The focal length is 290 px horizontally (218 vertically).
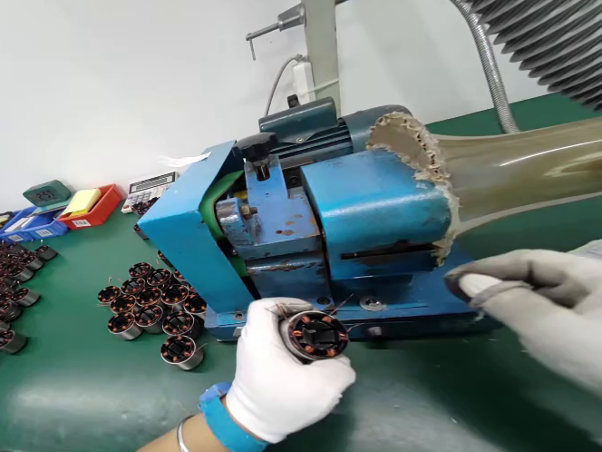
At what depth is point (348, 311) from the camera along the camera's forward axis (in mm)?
306

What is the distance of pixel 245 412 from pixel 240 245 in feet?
0.539

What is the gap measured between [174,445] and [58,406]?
23.2 centimetres

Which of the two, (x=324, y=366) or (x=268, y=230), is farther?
(x=268, y=230)

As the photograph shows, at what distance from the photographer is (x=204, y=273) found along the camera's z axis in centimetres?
24.3

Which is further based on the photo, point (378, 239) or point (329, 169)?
point (329, 169)

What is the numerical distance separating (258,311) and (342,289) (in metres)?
0.138

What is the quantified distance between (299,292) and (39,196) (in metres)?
0.936

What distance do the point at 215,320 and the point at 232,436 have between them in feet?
0.486

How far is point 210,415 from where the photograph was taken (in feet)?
0.608

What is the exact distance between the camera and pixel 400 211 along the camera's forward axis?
0.232 m

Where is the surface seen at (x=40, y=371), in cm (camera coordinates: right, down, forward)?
(-38.1, 29.2, 29.4)

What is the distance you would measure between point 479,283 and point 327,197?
0.389ft

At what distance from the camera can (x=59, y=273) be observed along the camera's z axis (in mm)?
549

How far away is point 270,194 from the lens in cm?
29.7

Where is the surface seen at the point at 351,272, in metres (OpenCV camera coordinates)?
(0.039, 0.052, 0.269)

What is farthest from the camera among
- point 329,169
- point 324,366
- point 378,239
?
point 329,169

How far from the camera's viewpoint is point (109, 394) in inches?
10.47

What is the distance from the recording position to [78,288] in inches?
18.86

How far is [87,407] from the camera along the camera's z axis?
0.810 ft

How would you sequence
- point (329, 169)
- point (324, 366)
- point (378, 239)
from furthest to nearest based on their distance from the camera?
point (329, 169) > point (378, 239) > point (324, 366)

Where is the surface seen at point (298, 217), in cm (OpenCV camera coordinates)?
(-0.4, -0.9, 25.9)
